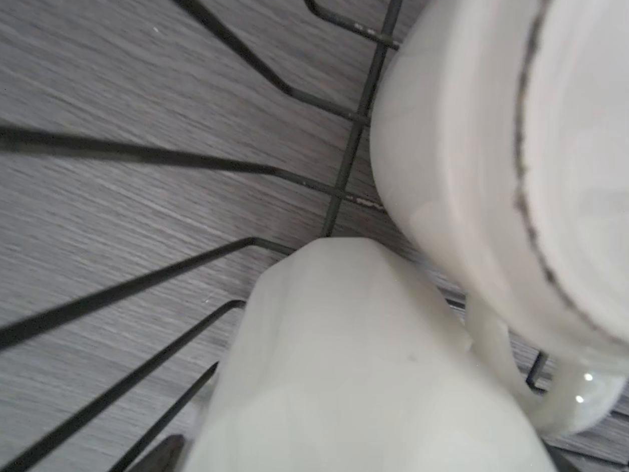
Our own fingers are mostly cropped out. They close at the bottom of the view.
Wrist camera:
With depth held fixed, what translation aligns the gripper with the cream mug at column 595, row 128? Right: 3.4 centimeters, up: 8.3 centimeters.
